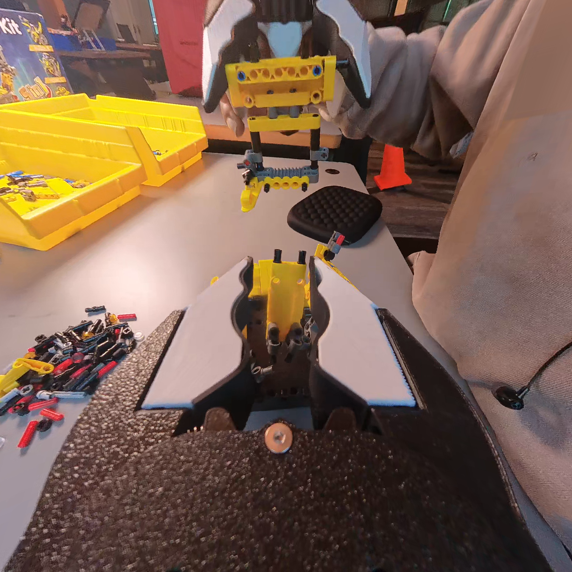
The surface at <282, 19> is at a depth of 7.4 in.
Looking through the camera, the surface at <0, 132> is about 16.5 in away.
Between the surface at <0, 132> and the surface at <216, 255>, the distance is 18.6 in.
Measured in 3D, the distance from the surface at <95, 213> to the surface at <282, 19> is 13.4 in.
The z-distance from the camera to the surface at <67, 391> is 7.3 in.
